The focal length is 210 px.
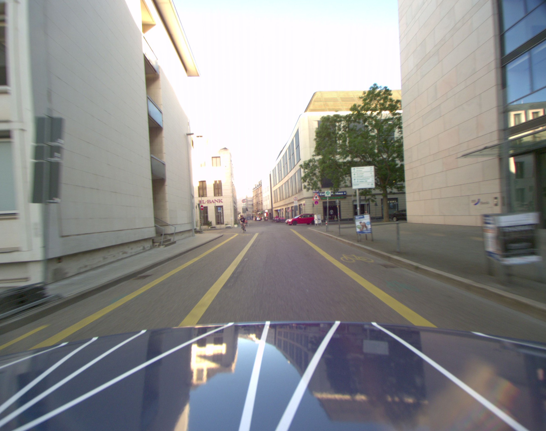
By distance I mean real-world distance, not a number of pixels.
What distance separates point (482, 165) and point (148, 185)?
17208 millimetres

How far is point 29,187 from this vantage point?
4.89 m

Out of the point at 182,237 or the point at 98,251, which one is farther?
the point at 182,237

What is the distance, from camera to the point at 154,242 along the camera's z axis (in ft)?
36.3

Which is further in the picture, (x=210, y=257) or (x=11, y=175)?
(x=210, y=257)

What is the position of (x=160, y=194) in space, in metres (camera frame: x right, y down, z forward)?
(-7.09, -1.28, 12.69)

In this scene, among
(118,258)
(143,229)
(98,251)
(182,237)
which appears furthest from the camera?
(182,237)

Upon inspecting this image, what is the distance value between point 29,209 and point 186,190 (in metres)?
12.6

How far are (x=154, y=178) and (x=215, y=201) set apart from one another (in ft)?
68.0

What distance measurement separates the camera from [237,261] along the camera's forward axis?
25.6 ft

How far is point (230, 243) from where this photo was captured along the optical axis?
13376 mm

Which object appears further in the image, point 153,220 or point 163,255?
point 153,220

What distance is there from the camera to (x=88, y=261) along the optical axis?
21.6ft

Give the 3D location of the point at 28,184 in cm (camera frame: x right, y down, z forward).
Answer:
(-598, -76, 490)

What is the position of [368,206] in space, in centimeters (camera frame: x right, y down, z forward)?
(1586, -144, 3516)

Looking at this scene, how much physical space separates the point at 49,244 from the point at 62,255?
1.62 ft

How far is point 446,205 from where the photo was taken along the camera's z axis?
1320cm

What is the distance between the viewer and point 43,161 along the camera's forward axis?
4195 mm

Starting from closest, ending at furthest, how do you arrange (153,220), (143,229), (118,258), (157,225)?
(118,258)
(143,229)
(153,220)
(157,225)

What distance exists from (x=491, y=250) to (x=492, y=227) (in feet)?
1.61

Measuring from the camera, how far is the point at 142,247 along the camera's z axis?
9805 millimetres

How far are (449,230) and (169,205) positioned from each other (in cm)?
1648

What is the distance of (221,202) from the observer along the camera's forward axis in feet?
106
